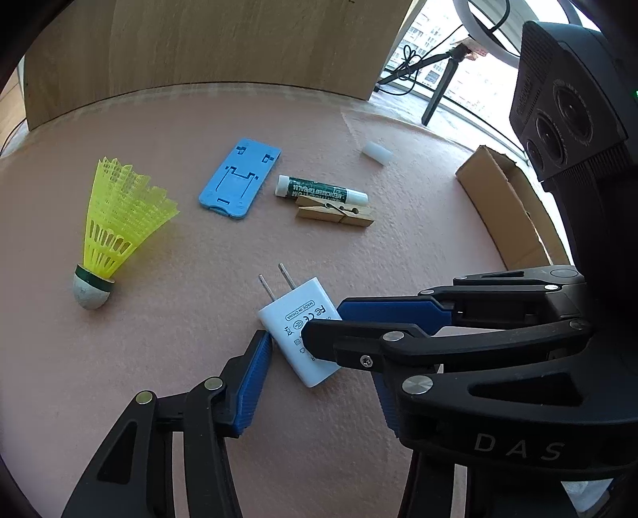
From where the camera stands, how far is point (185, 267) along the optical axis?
132 millimetres

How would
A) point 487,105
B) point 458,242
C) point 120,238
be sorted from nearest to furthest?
point 120,238
point 458,242
point 487,105

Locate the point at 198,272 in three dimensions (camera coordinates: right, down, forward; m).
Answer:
(-0.073, 0.000, 0.134)

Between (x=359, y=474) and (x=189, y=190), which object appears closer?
(x=359, y=474)

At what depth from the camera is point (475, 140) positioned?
45.3 cm

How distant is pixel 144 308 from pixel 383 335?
0.13m

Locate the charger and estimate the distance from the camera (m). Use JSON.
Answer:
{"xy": [297, 319], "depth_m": 0.119}

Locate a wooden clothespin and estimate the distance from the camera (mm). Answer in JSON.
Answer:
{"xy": [335, 213], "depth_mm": 172}

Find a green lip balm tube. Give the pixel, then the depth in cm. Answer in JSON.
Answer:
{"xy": [319, 191], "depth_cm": 17.2}

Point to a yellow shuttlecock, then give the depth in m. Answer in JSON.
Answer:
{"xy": [120, 223], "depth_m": 0.097}

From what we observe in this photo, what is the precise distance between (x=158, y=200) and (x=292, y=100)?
22.5 centimetres

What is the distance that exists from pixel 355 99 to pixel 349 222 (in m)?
0.25

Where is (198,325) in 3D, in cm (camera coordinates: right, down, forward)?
(-6.8, 3.0, 12.3)

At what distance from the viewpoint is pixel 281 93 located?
246 mm

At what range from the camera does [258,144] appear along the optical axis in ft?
0.59

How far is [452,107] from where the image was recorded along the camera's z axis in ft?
1.56

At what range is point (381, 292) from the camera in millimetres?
171

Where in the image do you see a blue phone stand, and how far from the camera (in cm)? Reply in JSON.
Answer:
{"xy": [239, 179], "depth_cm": 16.3}

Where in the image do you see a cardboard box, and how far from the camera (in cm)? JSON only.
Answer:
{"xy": [507, 211], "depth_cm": 23.2}

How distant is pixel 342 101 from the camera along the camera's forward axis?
283 mm

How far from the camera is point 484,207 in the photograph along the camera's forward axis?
263 millimetres

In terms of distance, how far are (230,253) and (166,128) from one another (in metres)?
0.15

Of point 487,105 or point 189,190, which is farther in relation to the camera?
point 487,105
